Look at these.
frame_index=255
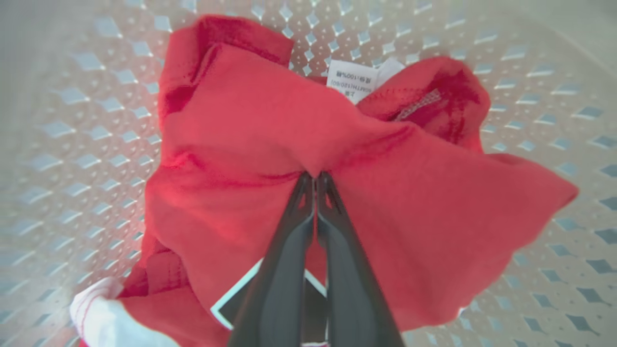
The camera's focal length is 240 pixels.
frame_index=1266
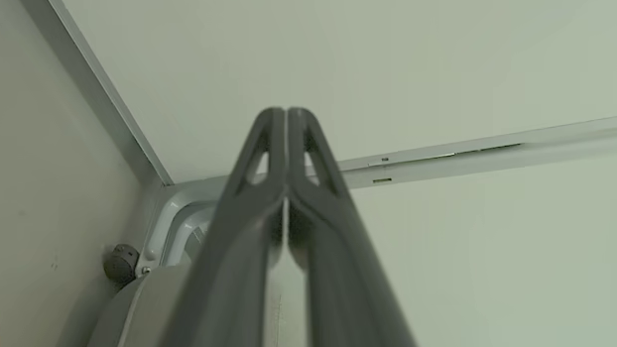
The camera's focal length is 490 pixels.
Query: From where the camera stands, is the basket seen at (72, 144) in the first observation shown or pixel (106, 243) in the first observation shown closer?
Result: basket seen at (72, 144) in the first observation shown
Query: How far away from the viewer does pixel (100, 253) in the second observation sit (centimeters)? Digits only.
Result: 80.5
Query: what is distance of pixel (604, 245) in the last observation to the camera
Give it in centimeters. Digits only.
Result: 101.3
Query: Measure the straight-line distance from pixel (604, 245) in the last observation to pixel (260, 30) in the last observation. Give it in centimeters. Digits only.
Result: 79.9
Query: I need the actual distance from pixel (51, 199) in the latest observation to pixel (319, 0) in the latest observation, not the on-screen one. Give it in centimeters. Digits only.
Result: 48.2
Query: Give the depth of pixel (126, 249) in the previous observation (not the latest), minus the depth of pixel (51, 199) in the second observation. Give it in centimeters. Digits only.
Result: -56.4
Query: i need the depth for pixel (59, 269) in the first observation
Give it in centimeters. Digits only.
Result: 10.0
